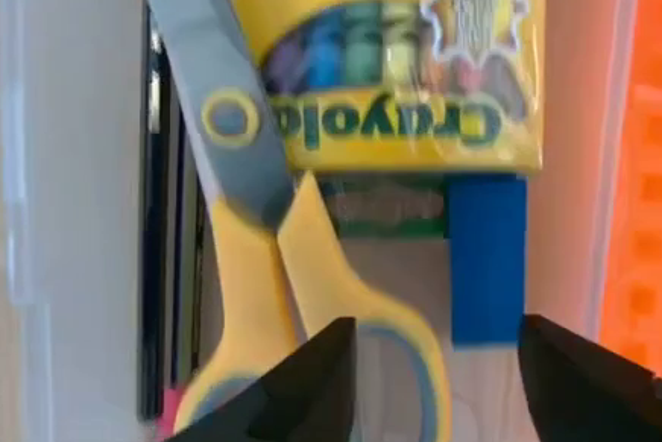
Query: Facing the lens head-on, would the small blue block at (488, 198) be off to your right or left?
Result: left
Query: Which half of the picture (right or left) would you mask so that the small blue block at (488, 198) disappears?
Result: right
